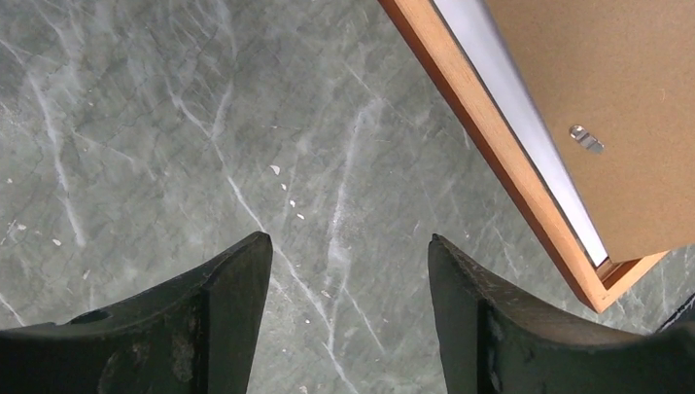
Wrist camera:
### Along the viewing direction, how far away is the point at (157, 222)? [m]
~0.219 meters

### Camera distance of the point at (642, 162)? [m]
~0.244 meters

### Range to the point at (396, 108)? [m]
~0.231 meters

